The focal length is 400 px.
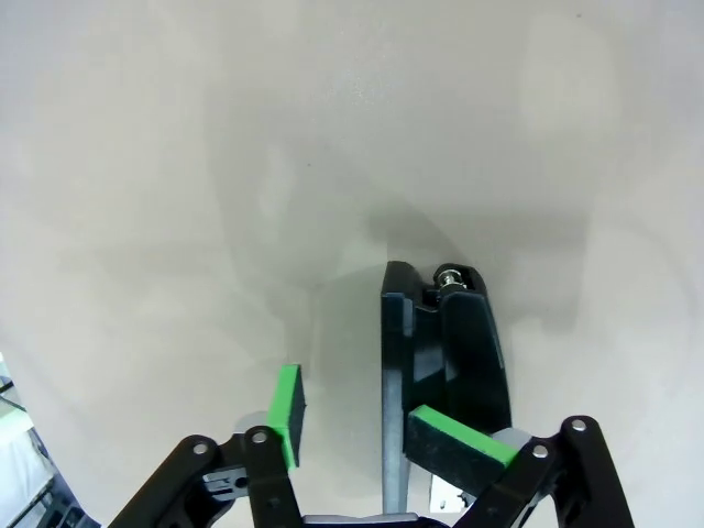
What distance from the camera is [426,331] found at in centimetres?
11.7

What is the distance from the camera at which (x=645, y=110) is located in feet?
0.36

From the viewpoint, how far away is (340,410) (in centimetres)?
16.6

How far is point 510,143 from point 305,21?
8.3 cm

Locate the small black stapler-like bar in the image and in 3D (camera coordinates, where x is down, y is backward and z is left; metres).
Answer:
(440, 342), at (0.021, -0.117, -0.026)

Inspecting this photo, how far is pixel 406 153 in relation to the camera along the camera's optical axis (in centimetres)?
13.0

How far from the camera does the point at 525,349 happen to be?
14.4 cm

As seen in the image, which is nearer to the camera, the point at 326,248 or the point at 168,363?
the point at 326,248

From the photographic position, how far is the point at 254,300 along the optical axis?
155 mm

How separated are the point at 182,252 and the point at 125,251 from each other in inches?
1.25

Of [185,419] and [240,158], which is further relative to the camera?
[185,419]

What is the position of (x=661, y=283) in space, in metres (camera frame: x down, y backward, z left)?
(0.005, -0.126, -0.123)

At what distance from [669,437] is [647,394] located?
0.135ft

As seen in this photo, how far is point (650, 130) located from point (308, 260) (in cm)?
13.8

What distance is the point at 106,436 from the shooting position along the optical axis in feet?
0.67

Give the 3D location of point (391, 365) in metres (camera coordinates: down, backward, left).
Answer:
(0.028, -0.118, -0.011)

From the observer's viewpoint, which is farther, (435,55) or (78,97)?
(78,97)

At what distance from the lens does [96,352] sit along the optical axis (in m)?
0.18
